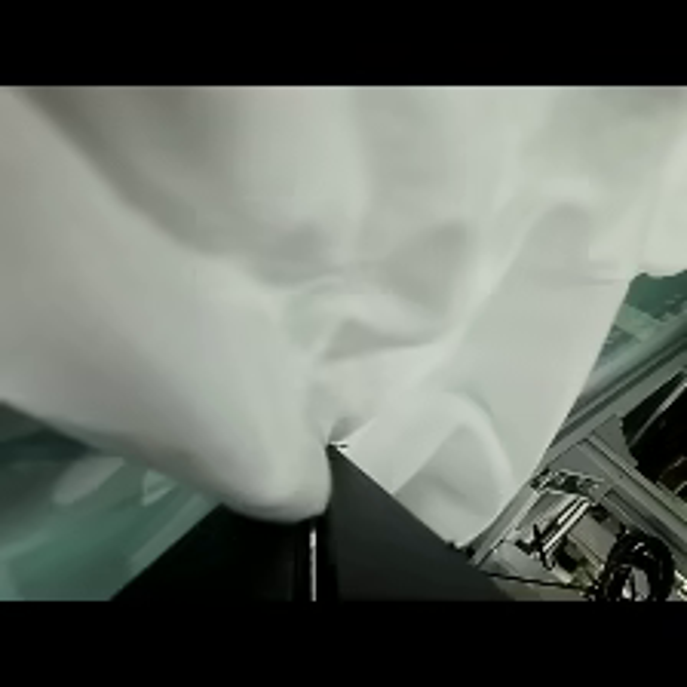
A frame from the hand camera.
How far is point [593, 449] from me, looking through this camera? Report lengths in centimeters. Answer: approximately 40.4 centimetres
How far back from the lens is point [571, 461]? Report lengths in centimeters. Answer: approximately 40.5 centimetres
